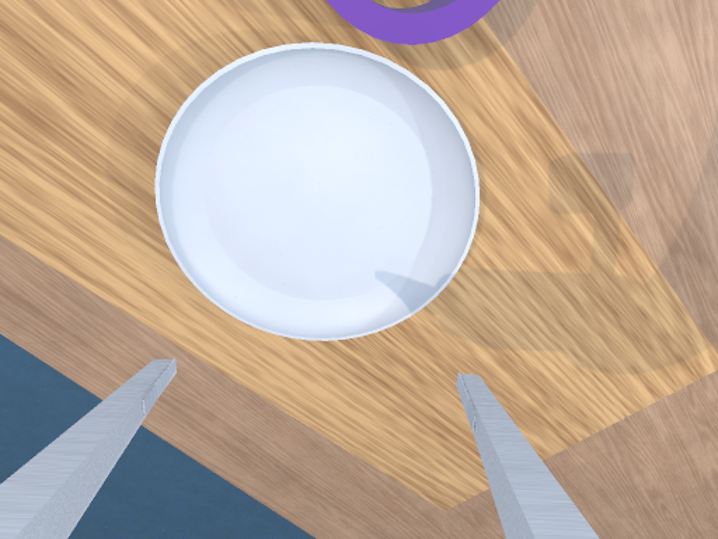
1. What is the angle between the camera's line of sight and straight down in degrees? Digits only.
32
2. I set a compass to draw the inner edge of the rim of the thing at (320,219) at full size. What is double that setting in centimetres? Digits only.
19.6
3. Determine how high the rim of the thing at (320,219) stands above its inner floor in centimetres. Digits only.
1.8
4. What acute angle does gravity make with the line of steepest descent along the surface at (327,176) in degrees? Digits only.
90
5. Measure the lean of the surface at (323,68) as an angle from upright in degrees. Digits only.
61
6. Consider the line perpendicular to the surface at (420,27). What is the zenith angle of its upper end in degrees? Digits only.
0
